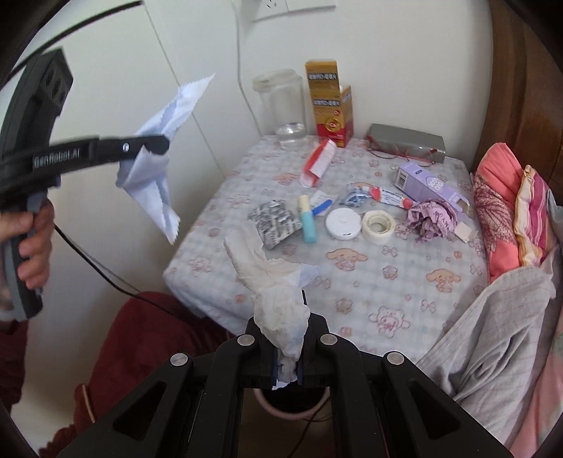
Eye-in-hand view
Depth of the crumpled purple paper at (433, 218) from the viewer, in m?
~0.202 metres.
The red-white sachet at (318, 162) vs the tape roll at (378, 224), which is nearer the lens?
The tape roll.
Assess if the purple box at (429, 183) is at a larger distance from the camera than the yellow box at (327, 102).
Nope.
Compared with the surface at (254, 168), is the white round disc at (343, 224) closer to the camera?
Yep.
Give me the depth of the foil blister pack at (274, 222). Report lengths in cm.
~31.5 centimetres.
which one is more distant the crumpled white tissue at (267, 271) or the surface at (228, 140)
The surface at (228, 140).
